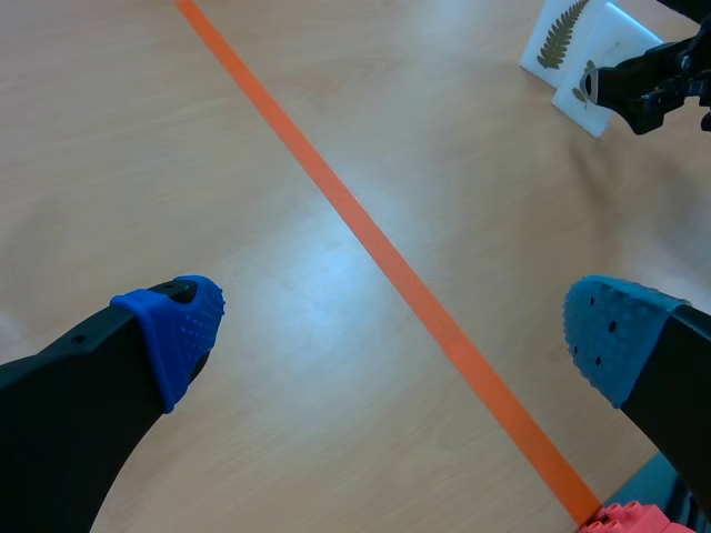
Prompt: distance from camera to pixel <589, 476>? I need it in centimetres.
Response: 25

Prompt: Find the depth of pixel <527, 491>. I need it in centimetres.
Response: 24

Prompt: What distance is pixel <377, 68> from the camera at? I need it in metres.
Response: 0.41

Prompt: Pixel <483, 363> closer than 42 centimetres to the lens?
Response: Yes

